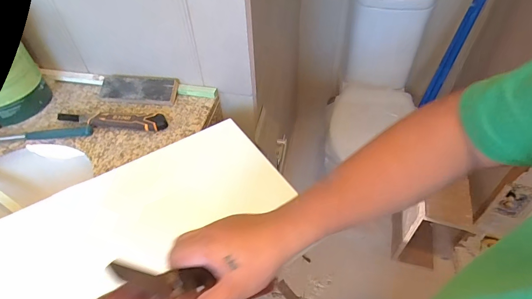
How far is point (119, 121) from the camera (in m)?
0.688
